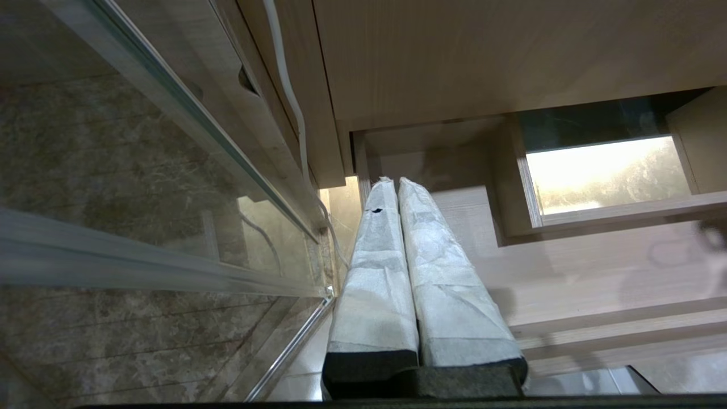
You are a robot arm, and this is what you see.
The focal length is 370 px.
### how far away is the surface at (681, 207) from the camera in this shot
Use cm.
Its depth is about 55.1 centimetres.

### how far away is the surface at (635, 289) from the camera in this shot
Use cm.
Its depth is about 61.6 centimetres.

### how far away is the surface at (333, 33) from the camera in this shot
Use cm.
Its depth is about 30.6 centimetres.

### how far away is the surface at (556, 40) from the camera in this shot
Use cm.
Its depth is about 35.5 centimetres.

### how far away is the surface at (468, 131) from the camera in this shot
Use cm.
Its depth is about 60.4 centimetres.

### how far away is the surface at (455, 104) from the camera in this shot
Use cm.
Its depth is about 46.5 centimetres.

